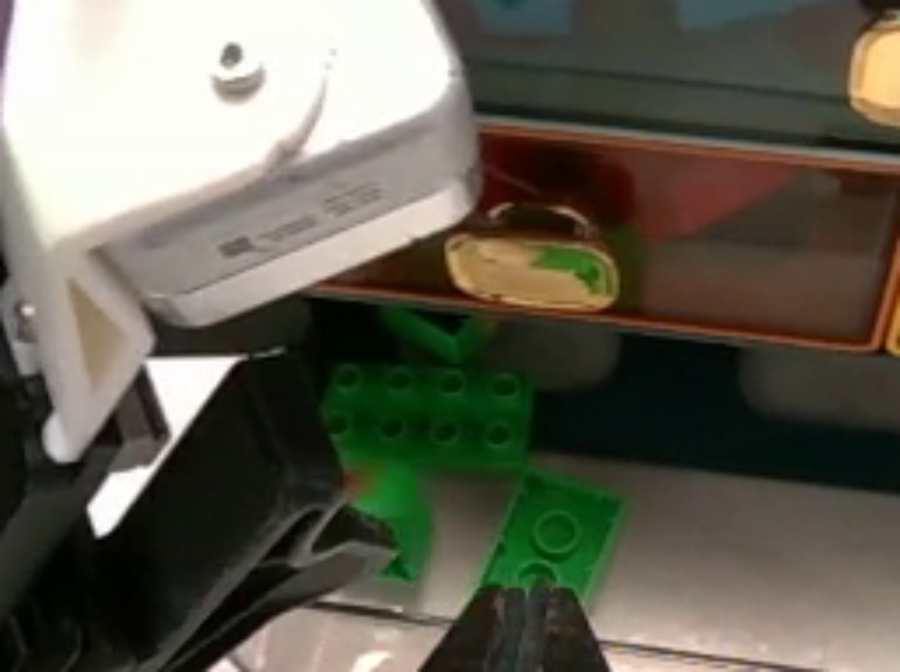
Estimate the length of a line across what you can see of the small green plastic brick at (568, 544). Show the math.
Actual size ≈ 3.2 cm
Edge pixels: (504, 523), (607, 557)
Size in pixels = √((607 − 504)² + (557 − 523)²) = 108 px
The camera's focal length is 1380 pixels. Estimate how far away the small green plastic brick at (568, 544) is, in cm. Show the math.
Distance = focal length × actual size ÷ size in pixels = 1380 × 3.2 ÷ 108 = 40.9 cm
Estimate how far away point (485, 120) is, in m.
0.284
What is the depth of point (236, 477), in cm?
18.6
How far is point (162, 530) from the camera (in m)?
0.206
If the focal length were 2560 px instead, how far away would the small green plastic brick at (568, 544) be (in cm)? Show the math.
Distance = focal length × actual size ÷ size in pixels = 2560 × 3.2 ÷ 108 = 75.9 cm
